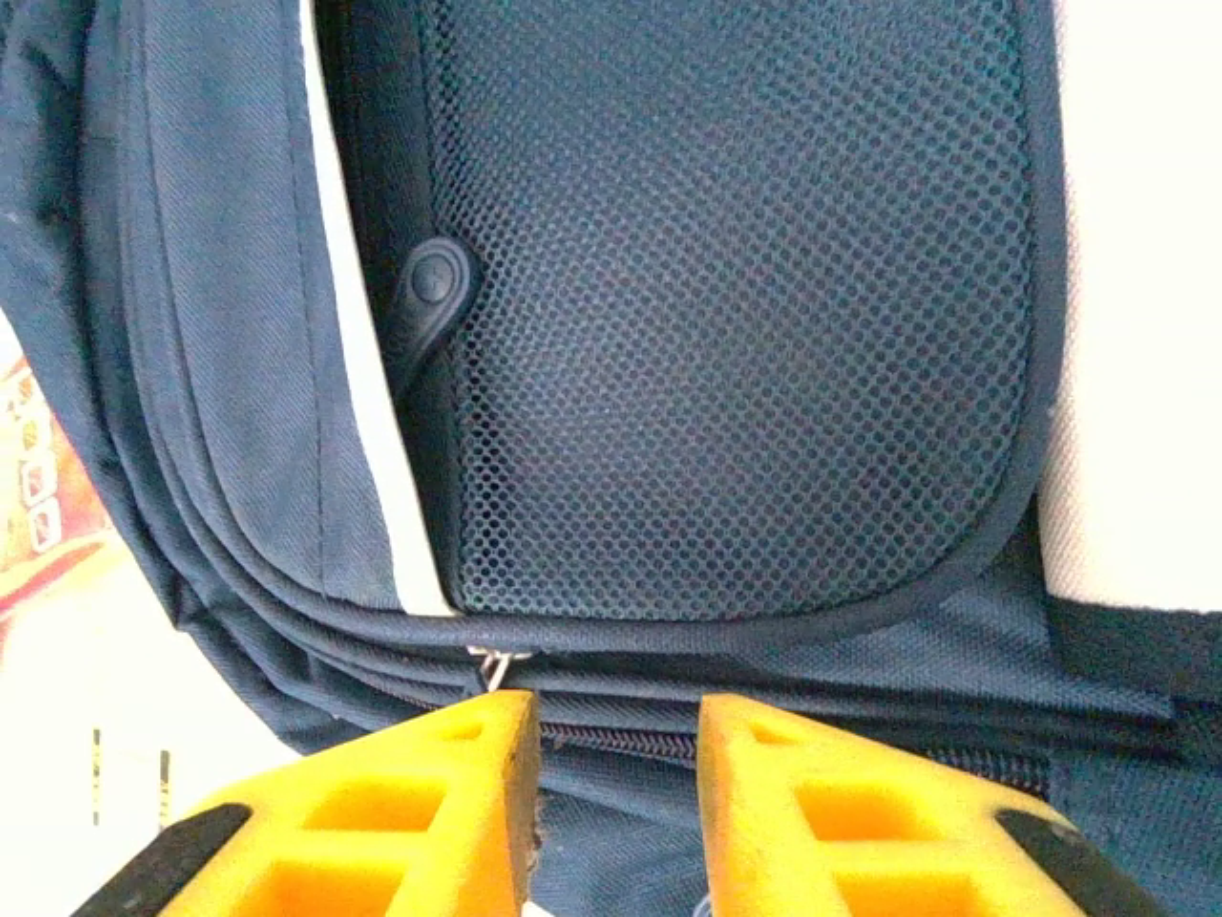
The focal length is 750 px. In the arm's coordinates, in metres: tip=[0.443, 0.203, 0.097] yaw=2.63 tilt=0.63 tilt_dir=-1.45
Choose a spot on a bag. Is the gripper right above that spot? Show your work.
Bag: pixel (587, 354)
Going straight down, the gripper lands at: (685, 676)
Gap right in the picture: about -0.012 m
Gap up in the picture: about 0.050 m
Picture right, in the arm's axes = (cos(yaw), sin(yaw)) = (cos(2.63), sin(2.63)) = (-0.872, 0.490)
Picture up, in the arm's axes = (-sin(yaw), cos(yaw)) = (-0.490, -0.872)
Move = gap right * picture right + gap up * picture up = -0.012 * (-0.872, 0.490) + 0.050 * (-0.490, -0.872) = (-0.014, -0.049) m
Target = tip + move = (0.443, 0.203) + (-0.014, -0.049) = (0.429, 0.154) m
Length of the move = sqrt((-0.014)^2 + (-0.049)^2) = 0.051 m
Lined up (within 0.02 m)? 0.051 >= 0.02, so no
